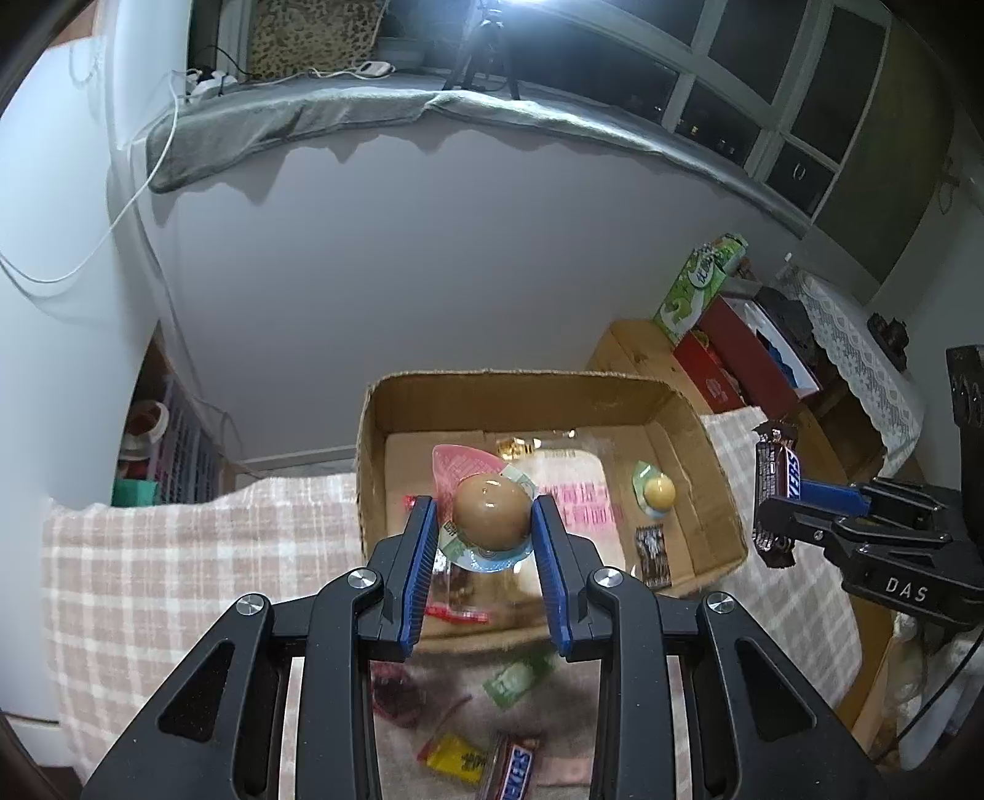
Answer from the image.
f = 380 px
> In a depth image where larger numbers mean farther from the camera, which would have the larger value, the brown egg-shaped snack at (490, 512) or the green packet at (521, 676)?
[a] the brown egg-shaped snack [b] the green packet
b
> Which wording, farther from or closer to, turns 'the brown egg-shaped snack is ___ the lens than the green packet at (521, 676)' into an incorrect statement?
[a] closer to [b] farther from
b
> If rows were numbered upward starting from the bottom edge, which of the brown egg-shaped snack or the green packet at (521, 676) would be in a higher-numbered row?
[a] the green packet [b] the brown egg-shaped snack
b
